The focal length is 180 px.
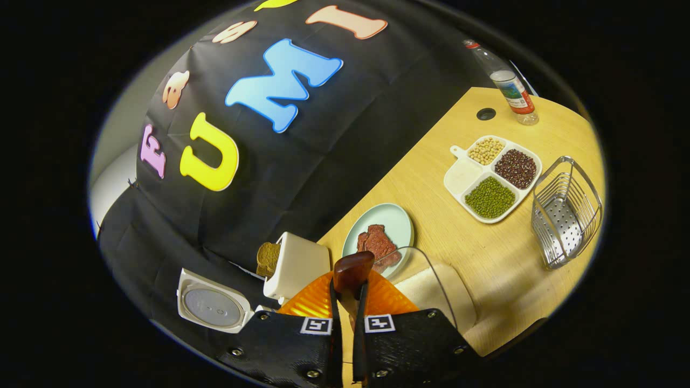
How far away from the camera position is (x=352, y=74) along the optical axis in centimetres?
39.6

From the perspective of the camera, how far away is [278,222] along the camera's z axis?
668 millimetres

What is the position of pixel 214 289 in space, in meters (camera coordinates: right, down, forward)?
(-0.329, 0.263, 0.278)

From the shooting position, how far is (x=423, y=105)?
0.437m

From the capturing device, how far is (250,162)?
0.536 m

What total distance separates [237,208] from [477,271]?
78.7 cm

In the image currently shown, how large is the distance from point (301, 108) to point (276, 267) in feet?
1.688

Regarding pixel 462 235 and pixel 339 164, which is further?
pixel 339 164

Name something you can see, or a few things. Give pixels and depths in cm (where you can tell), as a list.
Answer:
- dark wooden spoon [353,272]: 9.7 cm
- cooker lid [213,307]
- wire chopstick holder [566,210]
- wooden table [485,258]: 16.3 cm
- bottle [512,89]
- clear container [431,291]

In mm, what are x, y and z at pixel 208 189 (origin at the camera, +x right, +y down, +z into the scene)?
(-593, -38, 574)

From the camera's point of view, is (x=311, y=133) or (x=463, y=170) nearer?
(x=463, y=170)

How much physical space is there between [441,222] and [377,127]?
1.222ft

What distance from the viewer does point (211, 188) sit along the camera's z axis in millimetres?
568

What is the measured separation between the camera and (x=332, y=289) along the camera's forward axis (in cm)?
10.2

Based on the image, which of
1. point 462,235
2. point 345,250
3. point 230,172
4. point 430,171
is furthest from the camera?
point 230,172

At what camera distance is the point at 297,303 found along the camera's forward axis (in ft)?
0.271

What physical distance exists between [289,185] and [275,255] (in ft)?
0.942

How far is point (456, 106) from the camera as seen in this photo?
357mm
